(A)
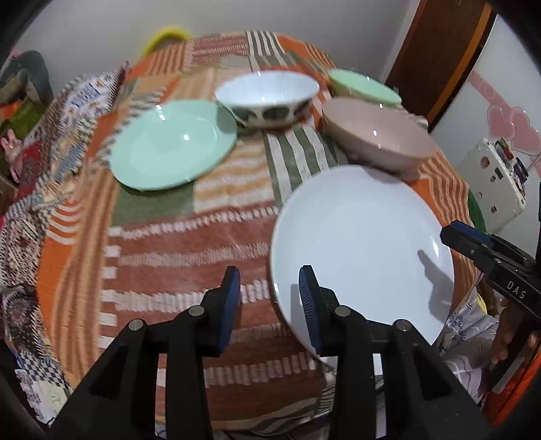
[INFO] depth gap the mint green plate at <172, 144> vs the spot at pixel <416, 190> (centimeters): 3.7
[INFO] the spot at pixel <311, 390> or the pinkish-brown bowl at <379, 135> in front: spot at pixel <311, 390>
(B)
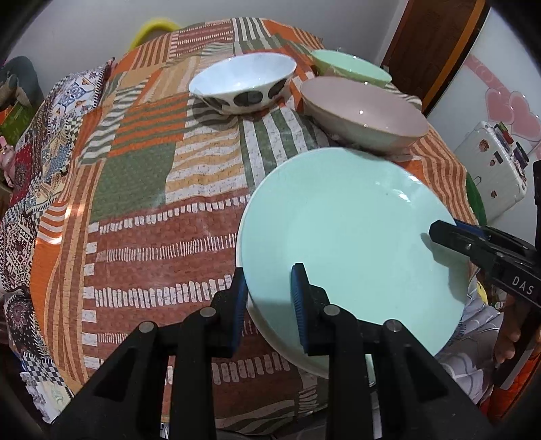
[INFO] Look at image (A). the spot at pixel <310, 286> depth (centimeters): 9.9
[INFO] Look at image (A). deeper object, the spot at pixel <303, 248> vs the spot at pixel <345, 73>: spot at pixel <345, 73>
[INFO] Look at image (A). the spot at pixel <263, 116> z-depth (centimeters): 22.8
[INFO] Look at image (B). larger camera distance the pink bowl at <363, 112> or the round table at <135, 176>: pink bowl
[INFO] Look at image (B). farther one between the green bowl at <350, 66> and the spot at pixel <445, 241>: green bowl at <350, 66>
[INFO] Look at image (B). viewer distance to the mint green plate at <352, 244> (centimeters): 15.0
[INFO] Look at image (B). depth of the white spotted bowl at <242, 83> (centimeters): 27.1
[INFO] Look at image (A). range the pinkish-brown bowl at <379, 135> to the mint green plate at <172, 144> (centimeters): 29.9
